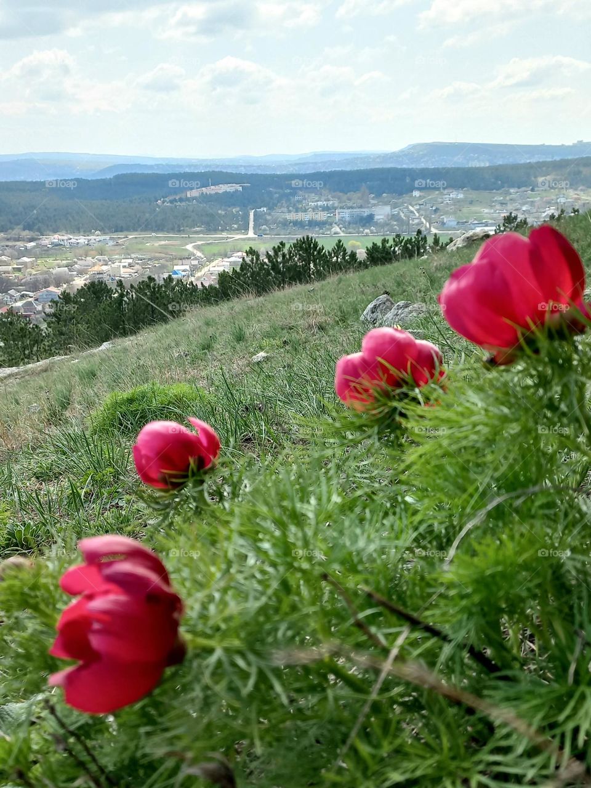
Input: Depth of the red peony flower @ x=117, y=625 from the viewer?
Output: The depth is 0.343 m.
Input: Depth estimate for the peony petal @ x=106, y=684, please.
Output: Looks like 0.340 m.
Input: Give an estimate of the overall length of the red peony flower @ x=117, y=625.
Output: around 0.067 m
